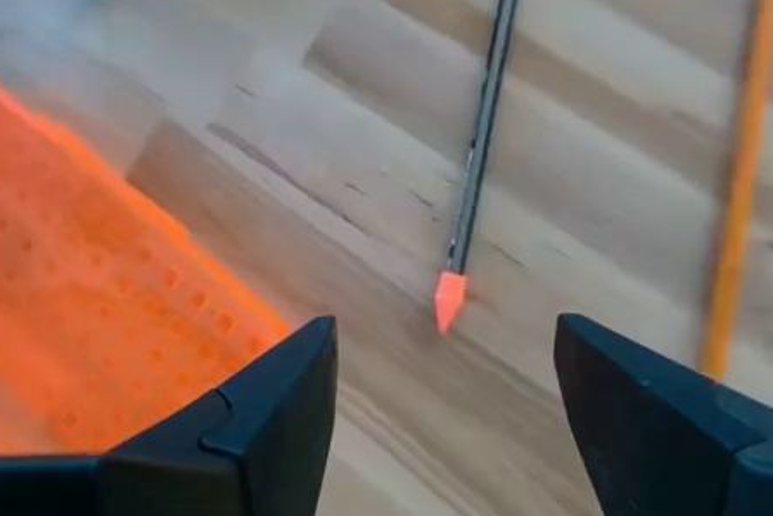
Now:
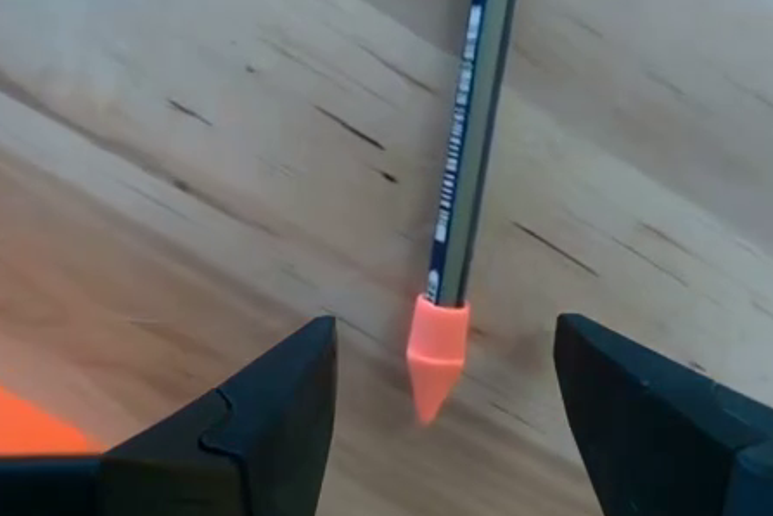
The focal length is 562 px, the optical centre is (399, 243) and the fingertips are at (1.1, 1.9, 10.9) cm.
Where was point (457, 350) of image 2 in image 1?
[459, 296]
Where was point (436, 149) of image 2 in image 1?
[456, 208]
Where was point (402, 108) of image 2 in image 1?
[442, 191]
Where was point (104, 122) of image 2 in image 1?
[318, 190]
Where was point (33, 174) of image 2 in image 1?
[285, 209]
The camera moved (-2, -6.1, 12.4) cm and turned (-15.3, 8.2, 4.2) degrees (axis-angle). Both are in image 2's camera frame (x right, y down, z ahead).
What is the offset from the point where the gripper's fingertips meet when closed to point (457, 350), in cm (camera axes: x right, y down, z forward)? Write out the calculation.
Match in image 1: (459, 296)
Lens distortion: small
Without the rotation = (459, 296) rotated by (15.3, -8.2, -4.2) degrees = (376, 143)
Shift in y = 143 - 350 = -207 px
Pixels from centre = 143 - 243 = -100 px
Depth = (focal length * move down - pixels from centre * move ahead) / shift = (562 * (-6.1) - (-100) * 12.4) / (-207) = (-3428.2 - (-1240)) / (-207) = -2188.2 / (-207) = 10.6 cm
Right of the camera = (x - centre x) * depth / focal length = (457 - 399) * 10.6 / 562 = 1.1 cm
Down from the camera = (y - centre y) * depth / focal length = (350 - 243) * 10.6 / 562 = 2.0 cm
From the fingertips = (right, down, depth) - fingertips = (1.1, 2.0, 10.6) - (1.1, 1.9, 10.9) = (0.0, 0.1, -0.3) cm
If I closed now, would that point be between the fingertips? yes
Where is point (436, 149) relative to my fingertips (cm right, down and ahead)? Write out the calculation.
Match in image 1: (456, 208)
Lens distortion: small
Without the rotation = (456, 208) rotated by (15.3, -8.2, -4.2) degrees = (367, 50)
Shift in y = 50 - 149 = -99 px
Pixels from centre = 50 - 243 = -193 px
Depth = (focal length * move down - pixels from centre * move ahead) / shift = (562 * (-6.1) - (-193) * 12.4) / (-99) = (-3428.2 - (-2393.2)) / (-99) = -1035 / (-99) = 10.5 cm
Right of the camera = (x - centre x) * depth / focal length = (436 - 399) * 10.5 / 562 = 0.7 cm
Down from the camera = (y - centre y) * depth / focal length = (149 - 243) * 10.5 / 562 = -1.8 cm
From the fingertips = (right, down, depth) - fingertips = (0.7, -1.8, 10.5) - (1.1, 1.9, 10.9) = (-0.4, -3.7, -0.4) cm
If I closed now, would that point be between the fingertips? no
